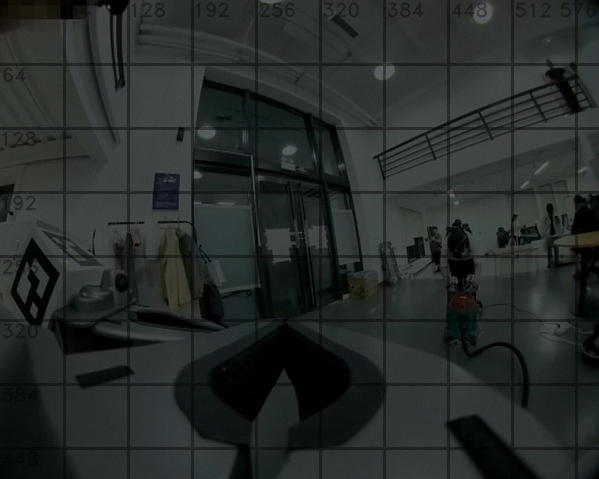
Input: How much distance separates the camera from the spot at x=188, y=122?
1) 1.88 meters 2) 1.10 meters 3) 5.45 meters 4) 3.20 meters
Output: 1
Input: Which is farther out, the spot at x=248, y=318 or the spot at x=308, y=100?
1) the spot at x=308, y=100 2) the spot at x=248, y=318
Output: 1
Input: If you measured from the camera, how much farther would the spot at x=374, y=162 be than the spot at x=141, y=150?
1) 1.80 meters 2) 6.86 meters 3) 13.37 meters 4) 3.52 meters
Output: 4
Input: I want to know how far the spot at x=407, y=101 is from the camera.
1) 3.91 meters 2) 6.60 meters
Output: 1
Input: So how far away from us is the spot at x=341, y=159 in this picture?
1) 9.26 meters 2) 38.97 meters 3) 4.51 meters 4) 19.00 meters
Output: 3
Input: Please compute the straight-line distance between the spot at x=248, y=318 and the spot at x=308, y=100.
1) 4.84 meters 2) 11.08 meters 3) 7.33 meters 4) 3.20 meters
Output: 1
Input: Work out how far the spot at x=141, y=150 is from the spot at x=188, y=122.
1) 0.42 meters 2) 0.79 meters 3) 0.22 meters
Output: 2
